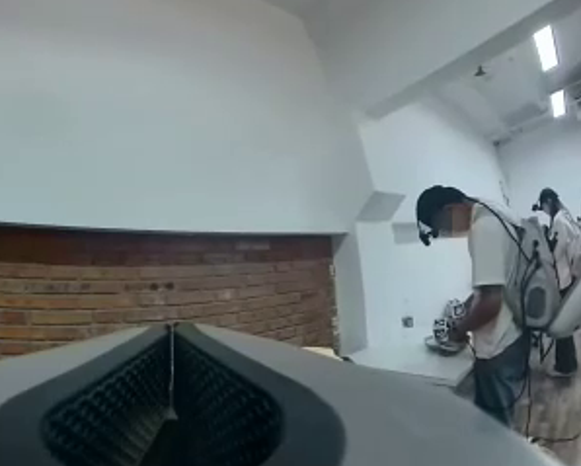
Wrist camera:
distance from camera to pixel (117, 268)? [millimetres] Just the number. 1046
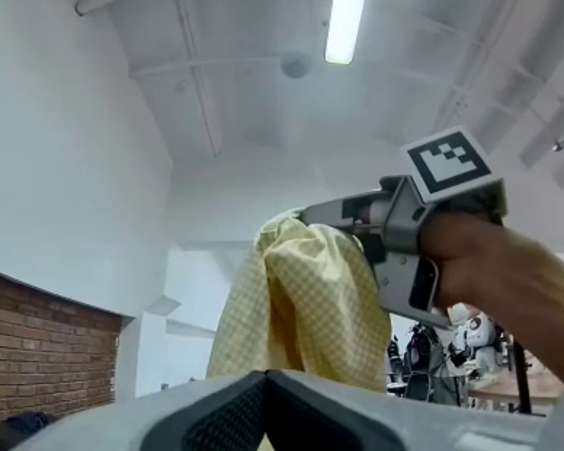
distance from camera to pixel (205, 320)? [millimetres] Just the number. 3066
